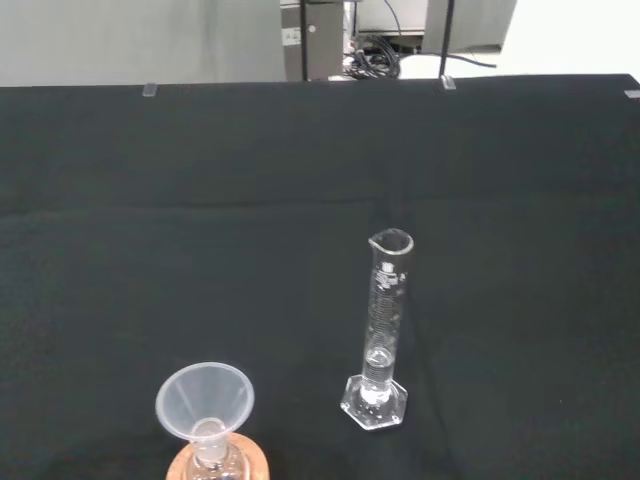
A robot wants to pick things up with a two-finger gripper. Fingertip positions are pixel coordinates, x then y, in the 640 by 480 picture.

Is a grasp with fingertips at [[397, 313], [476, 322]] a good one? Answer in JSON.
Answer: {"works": false, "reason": "misses"}

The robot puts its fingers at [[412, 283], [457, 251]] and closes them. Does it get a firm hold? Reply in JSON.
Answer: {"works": false, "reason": "finger_hits_object"}

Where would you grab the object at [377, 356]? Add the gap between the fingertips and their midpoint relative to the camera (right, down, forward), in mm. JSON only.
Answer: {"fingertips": [[352, 267], [424, 275]], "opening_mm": 53, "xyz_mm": [48, 23, 451]}

